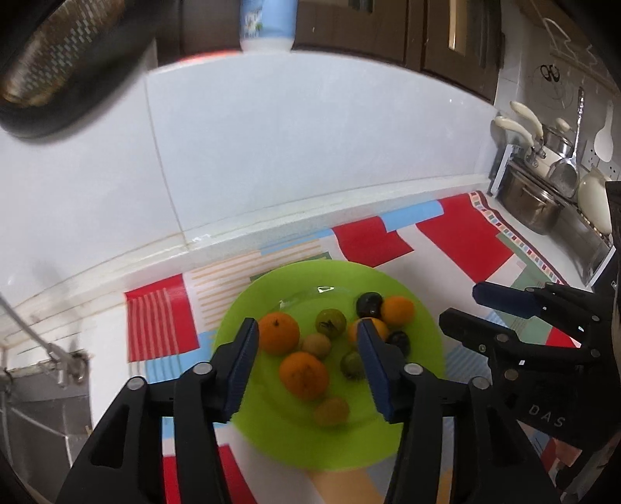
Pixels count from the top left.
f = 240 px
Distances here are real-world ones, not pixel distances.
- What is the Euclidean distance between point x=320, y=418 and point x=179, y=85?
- 30.3 centimeters
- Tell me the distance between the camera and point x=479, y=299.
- 14.4 centimeters
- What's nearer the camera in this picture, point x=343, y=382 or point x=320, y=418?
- Point x=320, y=418
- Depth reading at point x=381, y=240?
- 33.2 centimeters
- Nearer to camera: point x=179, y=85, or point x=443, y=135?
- Point x=179, y=85
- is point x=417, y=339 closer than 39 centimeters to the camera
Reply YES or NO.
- YES
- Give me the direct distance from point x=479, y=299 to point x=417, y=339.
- 8.5 centimeters
